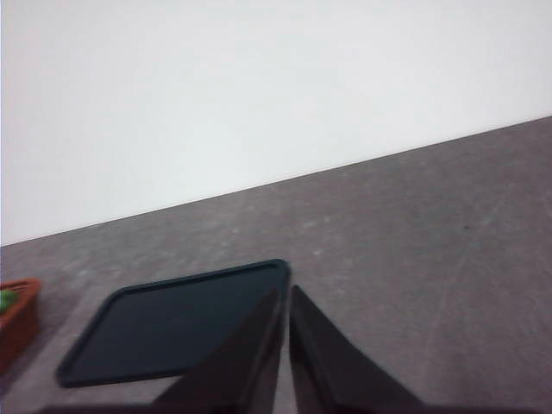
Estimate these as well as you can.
Which way is the black tray seen at (173, 323) from the fingertips, left or right, and how far? Answer in millimeters.
Just about 129 millimetres to the left.
Along the viewing direction, how far away is the black tray seen at (173, 323)? Answer in millimeters.
That's 461 millimetres.
Does pointing the jaws straight at the black tray seen at (173, 323) require an upward or a downward shift in the gripper camera image?
Go down.
